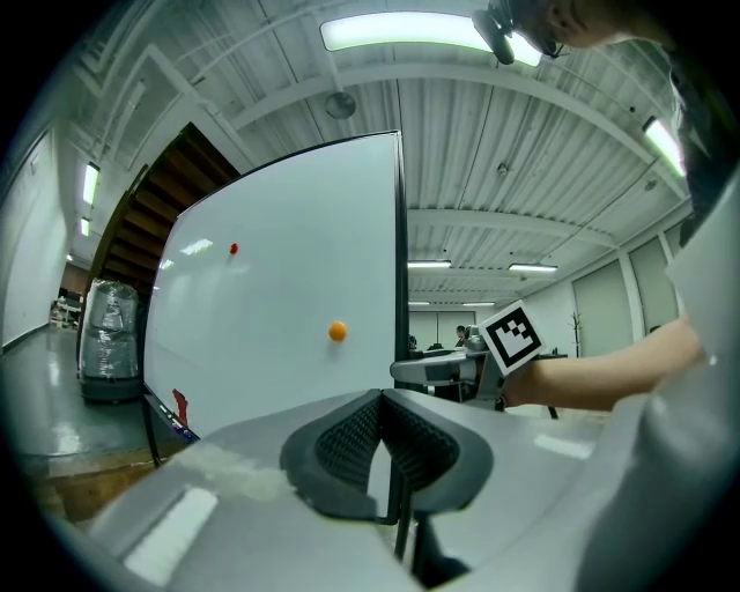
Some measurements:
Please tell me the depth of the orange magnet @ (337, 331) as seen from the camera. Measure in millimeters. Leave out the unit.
265
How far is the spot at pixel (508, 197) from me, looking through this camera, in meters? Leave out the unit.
1.702
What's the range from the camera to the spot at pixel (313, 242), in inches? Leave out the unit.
12.8
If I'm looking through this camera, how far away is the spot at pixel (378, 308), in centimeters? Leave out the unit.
26.8
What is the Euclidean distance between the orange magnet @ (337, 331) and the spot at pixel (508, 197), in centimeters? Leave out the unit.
263.8
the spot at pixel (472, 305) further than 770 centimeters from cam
nope
